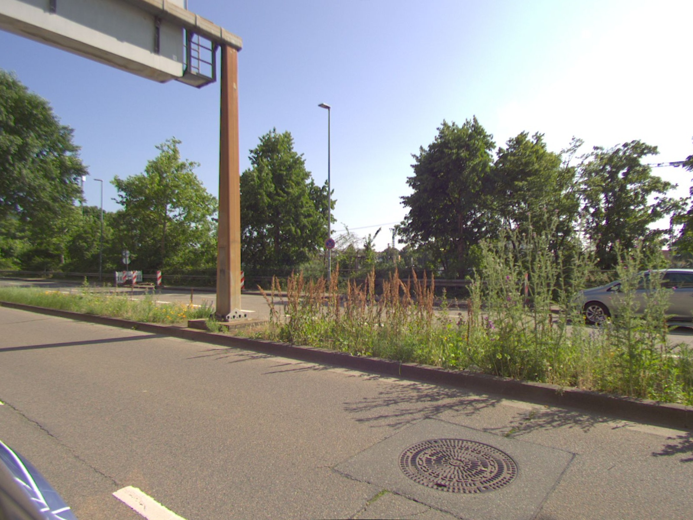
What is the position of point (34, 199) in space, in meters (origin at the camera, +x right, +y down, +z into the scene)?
(-19.55, -3.74, 28.21)

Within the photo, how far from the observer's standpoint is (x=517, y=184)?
707 inches

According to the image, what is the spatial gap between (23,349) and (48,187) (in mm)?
22809

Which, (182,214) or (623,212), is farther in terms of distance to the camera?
(182,214)

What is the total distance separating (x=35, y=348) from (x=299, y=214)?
21.6 m

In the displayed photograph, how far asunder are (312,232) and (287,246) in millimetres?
7356

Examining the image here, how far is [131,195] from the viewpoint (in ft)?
130

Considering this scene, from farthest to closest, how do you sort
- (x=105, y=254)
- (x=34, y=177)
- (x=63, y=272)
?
(x=63, y=272), (x=105, y=254), (x=34, y=177)

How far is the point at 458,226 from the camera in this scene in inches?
946

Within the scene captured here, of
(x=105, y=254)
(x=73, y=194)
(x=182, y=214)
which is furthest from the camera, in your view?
(x=105, y=254)

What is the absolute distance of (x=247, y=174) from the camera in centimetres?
2639

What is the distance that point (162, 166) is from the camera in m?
38.9

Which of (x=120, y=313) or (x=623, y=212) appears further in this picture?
(x=623, y=212)

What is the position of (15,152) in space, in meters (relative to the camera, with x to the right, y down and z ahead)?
(-18.64, -5.90, 25.37)

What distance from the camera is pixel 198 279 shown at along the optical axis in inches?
1345

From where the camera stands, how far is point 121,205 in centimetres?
3988

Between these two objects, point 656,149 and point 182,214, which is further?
point 182,214

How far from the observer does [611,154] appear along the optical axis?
18.1m

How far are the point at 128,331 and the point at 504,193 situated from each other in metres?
16.8

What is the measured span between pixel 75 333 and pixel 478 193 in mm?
17076

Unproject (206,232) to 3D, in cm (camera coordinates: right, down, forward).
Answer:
(-1317, -257, 4154)

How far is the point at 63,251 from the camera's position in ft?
183

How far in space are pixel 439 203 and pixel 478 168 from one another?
2.33 m
